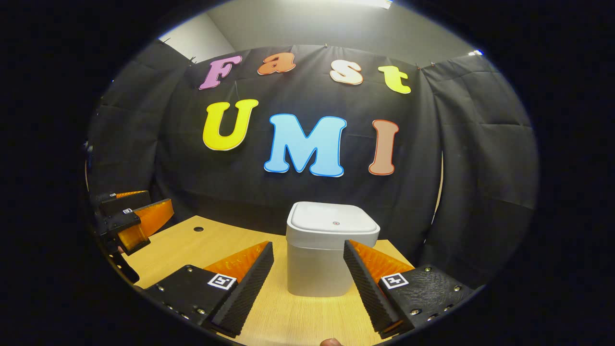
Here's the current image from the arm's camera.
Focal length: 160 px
closer: point x=301, y=74 or the white desktop garbage bin near x=326, y=254	The white desktop garbage bin near x=326, y=254
the wooden table near x=191, y=250 distance from lens	39.5 cm
range the white desktop garbage bin near x=326, y=254 to the wooden table near x=191, y=250	52.3 cm
the lid near x=332, y=222 camera range	31.0 cm
depth reading for point x=227, y=270	7.8 cm
